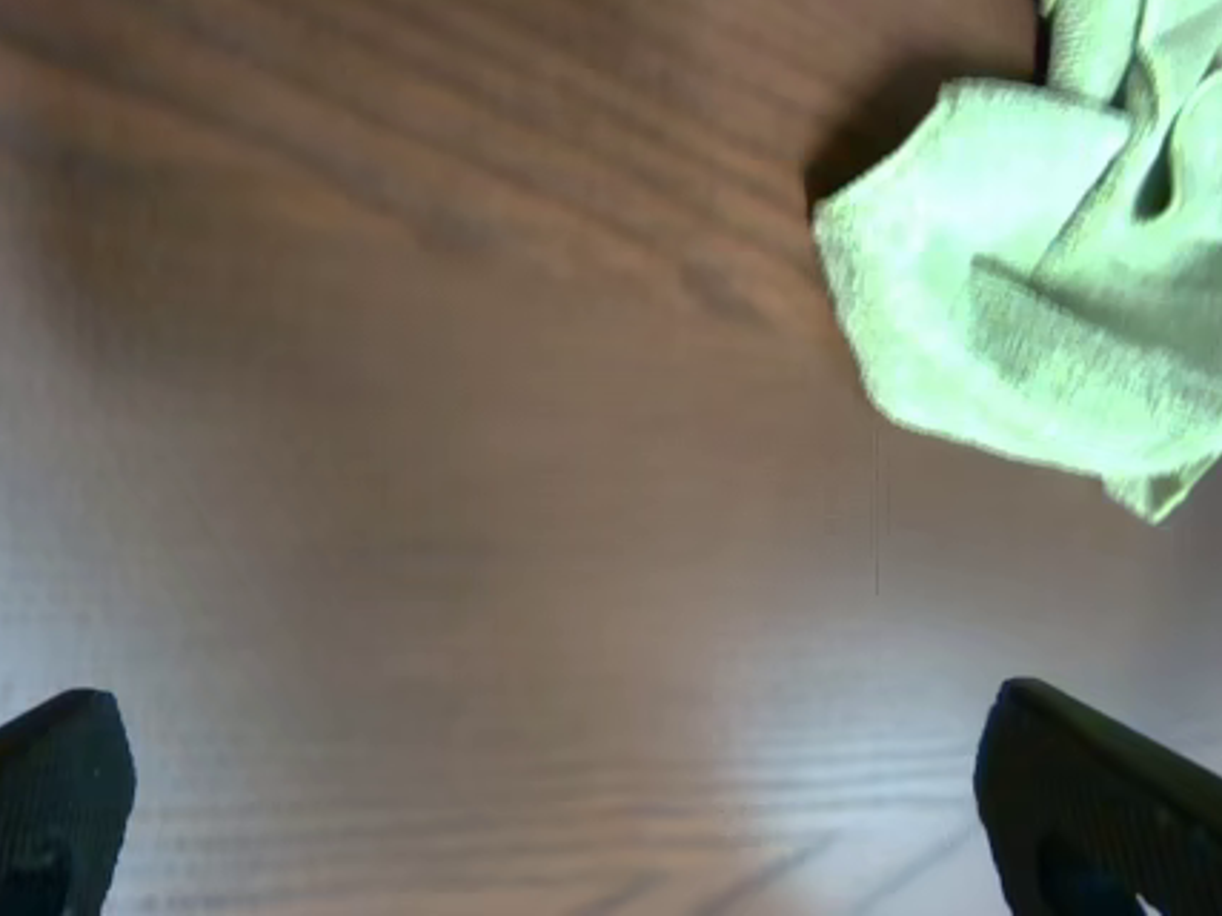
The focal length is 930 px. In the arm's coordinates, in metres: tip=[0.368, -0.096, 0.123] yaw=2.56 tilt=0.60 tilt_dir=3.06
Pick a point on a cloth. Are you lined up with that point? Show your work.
Cloth: at (1060, 247)
Where the gripper would land if lowered vertically: (224, 456)
Gap right in the picture ≈ 0.284 m
Gap up in the picture ≈ 0.047 m
Picture right, in the arm's axes = (cos(yaw), sin(yaw)) = (cos(2.56), sin(2.56)) = (-0.836, 0.549)
Picture up, in the arm's axes = (-sin(yaw), cos(yaw)) = (-0.549, -0.836)
Move = gap right * picture right + gap up * picture up = 0.284 * (-0.836, 0.549) + 0.047 * (-0.549, -0.836) = (-0.263, 0.117) m
Goal = tip + move = (0.368, -0.096) + (-0.263, 0.117) = (0.105, 0.021) m
Length of the move = sqrt((-0.263)^2 + 0.117^2) = 0.288 m
Lined up (within 0.02 m)? 0.288 >= 0.02, so no
